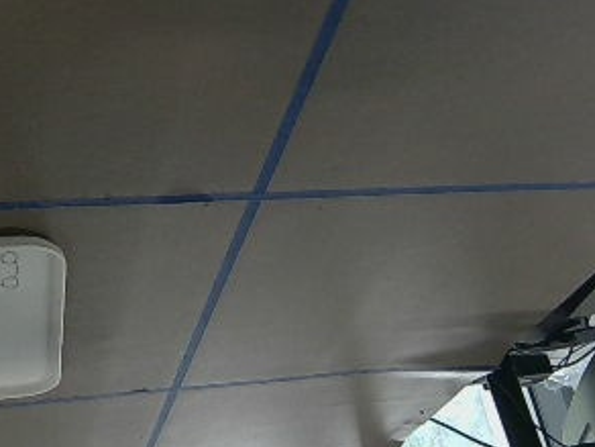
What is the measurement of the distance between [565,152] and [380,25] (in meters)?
0.247

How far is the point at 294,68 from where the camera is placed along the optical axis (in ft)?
1.909

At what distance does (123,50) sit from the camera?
0.534m

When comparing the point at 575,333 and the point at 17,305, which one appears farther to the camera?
the point at 575,333

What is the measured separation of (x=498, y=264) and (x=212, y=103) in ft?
1.350

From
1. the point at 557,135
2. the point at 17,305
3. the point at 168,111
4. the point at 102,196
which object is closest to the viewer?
the point at 168,111

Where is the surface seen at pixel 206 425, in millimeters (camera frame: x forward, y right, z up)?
(1162, -112, -249)

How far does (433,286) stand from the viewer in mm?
925

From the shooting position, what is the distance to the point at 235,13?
52.8 cm

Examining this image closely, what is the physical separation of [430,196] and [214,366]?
348 mm

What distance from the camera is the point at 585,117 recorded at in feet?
2.310

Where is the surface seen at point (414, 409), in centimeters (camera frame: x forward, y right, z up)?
(127.2, 15.5, -24.8)

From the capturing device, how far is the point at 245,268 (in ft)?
2.652

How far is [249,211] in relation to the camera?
0.722 m

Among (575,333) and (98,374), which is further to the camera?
(575,333)

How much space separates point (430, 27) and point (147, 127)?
0.612ft

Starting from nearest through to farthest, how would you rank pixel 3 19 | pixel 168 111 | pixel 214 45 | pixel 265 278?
pixel 3 19, pixel 214 45, pixel 168 111, pixel 265 278

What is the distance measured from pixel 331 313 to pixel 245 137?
335 millimetres

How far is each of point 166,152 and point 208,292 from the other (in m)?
0.230

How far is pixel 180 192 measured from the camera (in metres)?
0.679

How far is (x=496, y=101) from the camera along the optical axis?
66.0 centimetres

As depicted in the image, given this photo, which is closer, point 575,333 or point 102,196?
point 102,196

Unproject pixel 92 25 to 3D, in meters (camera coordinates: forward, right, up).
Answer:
(0.512, -0.112, 0.108)
